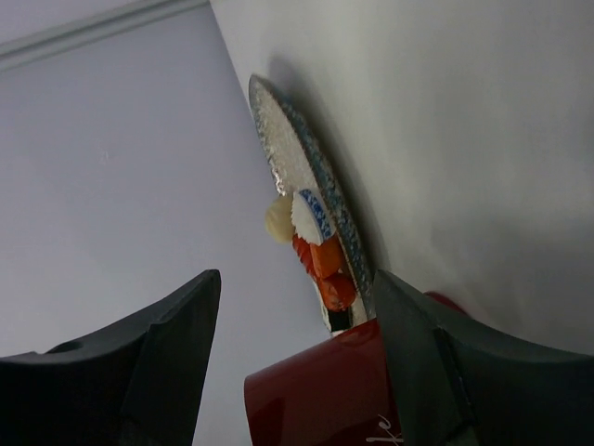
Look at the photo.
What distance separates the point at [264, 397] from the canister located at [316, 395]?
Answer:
2.2 cm.
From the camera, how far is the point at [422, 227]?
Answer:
15.8 cm.
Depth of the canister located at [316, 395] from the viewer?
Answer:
14.4 cm.
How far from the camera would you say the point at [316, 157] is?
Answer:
22.9 cm.
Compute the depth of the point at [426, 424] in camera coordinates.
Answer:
8.6 cm.
